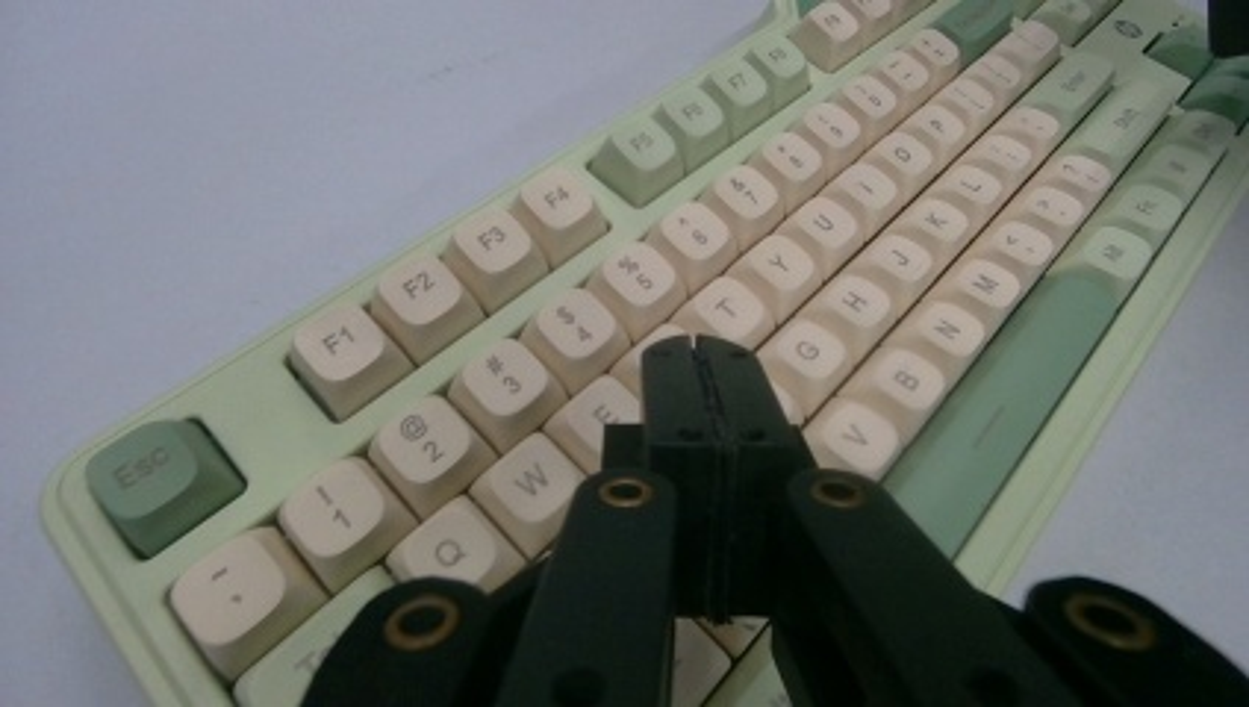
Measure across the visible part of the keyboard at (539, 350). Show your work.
Actual size ≈ 26.6 cm
Edges: (135, 416), (1209, 243)
Apparent size = √((1209 − 135)² + (416 − 243)²) = 1088 px
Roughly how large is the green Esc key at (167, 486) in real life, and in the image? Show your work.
Actual size ≈ 1.9 cm
Edges: (129, 433), (192, 522)
Apparent size = √((192 − 129)² + (522 − 433)²) = 109 px
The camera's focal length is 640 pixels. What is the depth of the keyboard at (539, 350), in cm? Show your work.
Distance from the camera = focal length × actual size ÷ apparent size = 640 × 26.6 ÷ 1088 = 15.6 cm
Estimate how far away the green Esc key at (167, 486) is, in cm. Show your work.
Distance from the camera = focal length × actual size ÷ apparent size = 640 × 1.9 ÷ 109 = 11.2 cm
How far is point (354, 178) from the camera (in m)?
0.20
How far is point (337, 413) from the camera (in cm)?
12.5
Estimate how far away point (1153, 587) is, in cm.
14.4
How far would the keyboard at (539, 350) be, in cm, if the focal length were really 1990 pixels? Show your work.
Distance from the camera = focal length × actual size ÷ apparent size = 1990 × 26.6 ÷ 1088 = 48.7 cm
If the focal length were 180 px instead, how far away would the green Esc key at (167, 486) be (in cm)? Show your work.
Distance from the camera = focal length × actual size ÷ apparent size = 180 × 1.9 ÷ 109 = 3.1 cm
